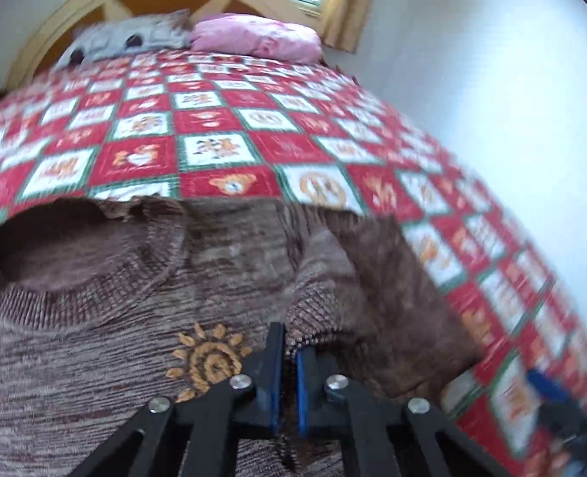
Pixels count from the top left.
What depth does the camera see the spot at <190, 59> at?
Looking through the camera, the spot at <190, 59> is about 64.6 cm away.
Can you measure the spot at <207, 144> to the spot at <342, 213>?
The distance separating the spot at <207, 144> and the spot at <342, 213> is roughly 18.7 cm.
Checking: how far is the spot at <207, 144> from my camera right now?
The range from the camera to the spot at <207, 144> is 29.3 cm.
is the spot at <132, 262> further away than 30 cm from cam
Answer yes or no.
no
